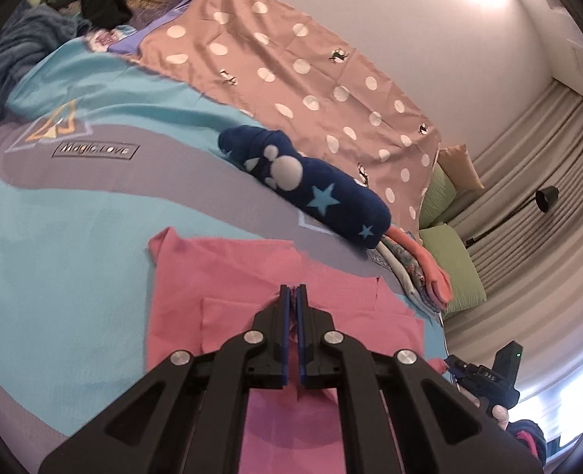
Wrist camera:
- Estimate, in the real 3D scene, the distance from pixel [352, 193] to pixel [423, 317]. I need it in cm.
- Close to 35.4 cm.
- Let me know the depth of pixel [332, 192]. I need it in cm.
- The camera is 40.1 cm from pixel [332, 192].
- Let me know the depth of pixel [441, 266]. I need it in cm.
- 106.8 cm from the camera.
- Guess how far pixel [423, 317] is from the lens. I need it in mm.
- That's 481 mm.
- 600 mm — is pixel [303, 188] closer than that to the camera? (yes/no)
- Yes
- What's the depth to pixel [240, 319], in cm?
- Somewhere near 19.7 cm.
